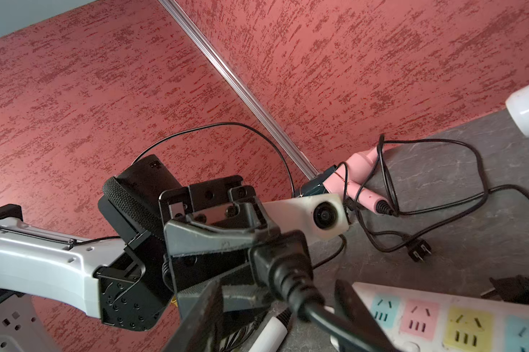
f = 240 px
How much lateral travel brings the tool tip in line with the black plug at column 417, row 248?
A. 0.183m left
B. 0.183m right
Answer: B
Give me the in-plane correction for aiming the gripper at the power strip.
A. 0.158m left / 0.118m up
B. 0.158m right / 0.118m up
C. 0.158m left / 0.118m down
D. 0.158m right / 0.118m down
Answer: D
Going 0.08m along the direction the fingers point: short of the power strip still?
A. No
B. Yes
Answer: A
Tell me how much farther the gripper must advance to line up with the black plug at column 417, row 248.
A. 0.304m
B. 0.176m
Answer: B
